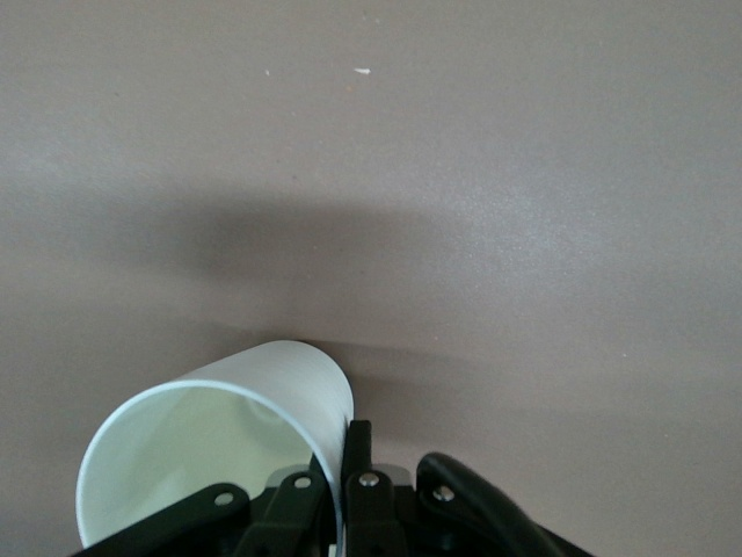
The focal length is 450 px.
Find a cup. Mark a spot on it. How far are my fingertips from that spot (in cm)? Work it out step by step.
Where the fingertips would meet: at (344, 443), depth ≈ 16.4 cm
Cup: at (248, 417), depth ≈ 19.5 cm
Forward = object depth - fingertip depth = 19.5 - 16.4 = 3.1 cm
Right of the fingertips ≈ -4.4 cm
Down from the fingertips ≈ 0.0 cm
Distance = √(forward² + right² + down²) = √(3.1² + (-4.4)² + 0.0²) = 5.4 cm
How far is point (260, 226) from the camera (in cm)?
18.7
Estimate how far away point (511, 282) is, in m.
0.19
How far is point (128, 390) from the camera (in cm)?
19.7
